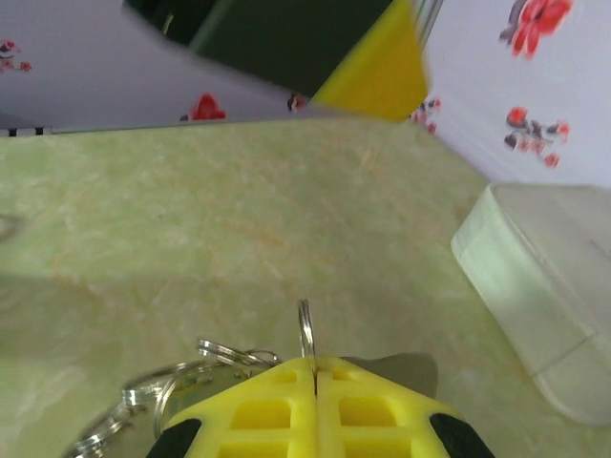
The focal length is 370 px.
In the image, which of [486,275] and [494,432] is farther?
[486,275]

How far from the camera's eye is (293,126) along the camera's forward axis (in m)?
0.631

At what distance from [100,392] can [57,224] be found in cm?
19.3

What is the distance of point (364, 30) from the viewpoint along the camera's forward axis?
0.091 meters

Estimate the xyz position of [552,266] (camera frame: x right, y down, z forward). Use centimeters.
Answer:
(23.9, 3.6, 36.0)

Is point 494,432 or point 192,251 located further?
point 192,251

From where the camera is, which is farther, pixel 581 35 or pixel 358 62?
pixel 581 35

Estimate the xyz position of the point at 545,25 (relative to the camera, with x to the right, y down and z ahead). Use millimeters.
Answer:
(353, -304, 546)

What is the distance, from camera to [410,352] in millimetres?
360

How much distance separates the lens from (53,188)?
414 mm

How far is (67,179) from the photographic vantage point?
0.428 m

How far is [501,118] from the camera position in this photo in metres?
0.628

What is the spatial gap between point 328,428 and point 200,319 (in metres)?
0.300

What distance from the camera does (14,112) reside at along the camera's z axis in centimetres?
52.5

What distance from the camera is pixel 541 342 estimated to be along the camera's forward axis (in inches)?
13.95

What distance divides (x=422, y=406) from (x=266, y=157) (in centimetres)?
50.6

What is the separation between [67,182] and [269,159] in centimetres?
25.6

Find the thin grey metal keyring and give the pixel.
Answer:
[305,334]
